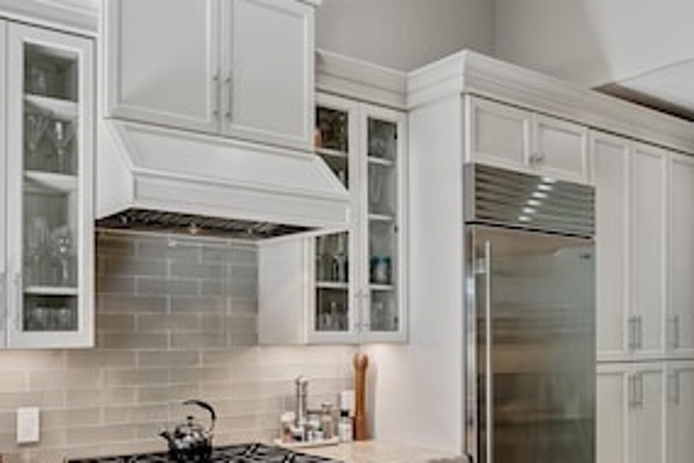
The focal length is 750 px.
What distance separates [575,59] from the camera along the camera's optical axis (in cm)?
432

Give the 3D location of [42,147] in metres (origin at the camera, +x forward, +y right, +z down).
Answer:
(2.47, -1.04, -0.29)

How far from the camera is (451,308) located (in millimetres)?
3356

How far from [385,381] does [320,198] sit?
3.81 ft

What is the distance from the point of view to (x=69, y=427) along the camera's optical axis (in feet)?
8.73

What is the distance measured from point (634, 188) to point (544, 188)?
86cm

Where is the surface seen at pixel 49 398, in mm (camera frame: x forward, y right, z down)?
(2620, -1110, 619)

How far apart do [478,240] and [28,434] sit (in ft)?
6.59

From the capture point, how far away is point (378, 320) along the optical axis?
344 centimetres

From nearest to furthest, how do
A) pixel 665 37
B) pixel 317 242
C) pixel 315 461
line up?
pixel 315 461 → pixel 317 242 → pixel 665 37

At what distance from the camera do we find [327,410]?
3475 mm

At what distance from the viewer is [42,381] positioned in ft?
8.56

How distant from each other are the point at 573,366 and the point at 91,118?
97.4 inches

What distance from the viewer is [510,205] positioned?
3.52 m

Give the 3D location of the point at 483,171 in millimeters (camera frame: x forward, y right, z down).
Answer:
(3420, 550, -236)

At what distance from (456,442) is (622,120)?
6.49 ft

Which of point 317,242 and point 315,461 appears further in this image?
point 317,242

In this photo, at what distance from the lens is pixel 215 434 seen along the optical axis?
10.2 ft

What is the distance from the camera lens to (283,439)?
10.8 feet

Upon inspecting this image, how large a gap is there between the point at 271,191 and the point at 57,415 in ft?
3.79

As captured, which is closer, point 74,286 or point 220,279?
point 74,286

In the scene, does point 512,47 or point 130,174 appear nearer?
point 130,174

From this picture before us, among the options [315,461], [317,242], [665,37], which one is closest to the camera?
[315,461]
